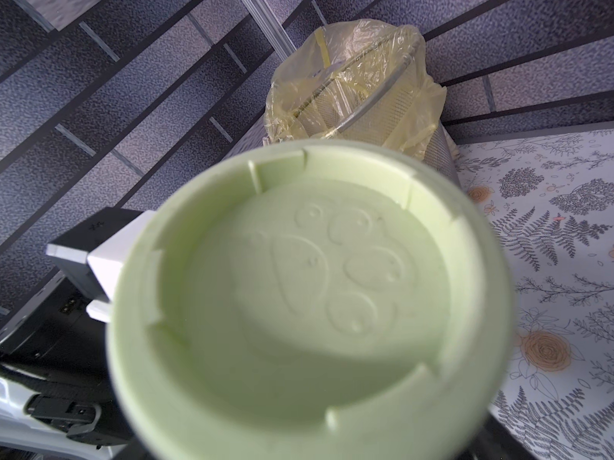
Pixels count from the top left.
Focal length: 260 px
<question>the spot at pixel 513,177 or the spot at pixel 152,136 nearer to camera</question>
<answer>The spot at pixel 513,177.</answer>
<question>the spot at pixel 67,360 or the spot at pixel 604,82 nearer to camera</question>
<answer>The spot at pixel 67,360.</answer>
<question>the spot at pixel 558,176 or the spot at pixel 563,363 nearer to camera</question>
<answer>The spot at pixel 563,363.</answer>
<question>Check: the spot at pixel 40,369 nearer than 70 millimetres to camera? True or false?</question>
<answer>False.</answer>
<question>How much distance lies between the spot at pixel 152,136 and the spot at pixel 40,369, point to point? (Unit: mm) Roughly is fine. Spell it out.</question>
<answer>Five hundred sixty-one millimetres.</answer>
